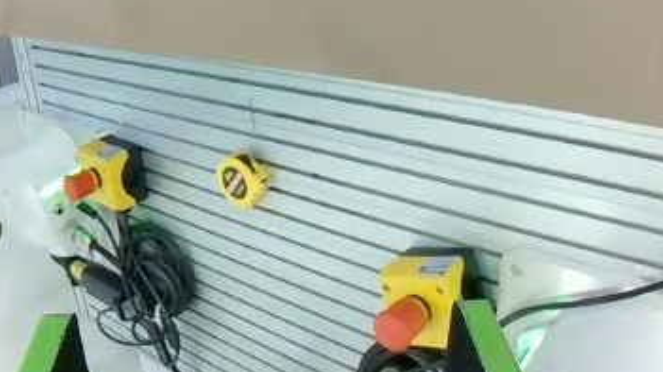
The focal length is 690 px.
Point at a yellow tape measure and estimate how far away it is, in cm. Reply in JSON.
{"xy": [244, 178], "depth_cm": 75.0}
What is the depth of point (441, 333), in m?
0.566
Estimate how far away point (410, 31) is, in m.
0.406
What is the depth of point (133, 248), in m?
0.965
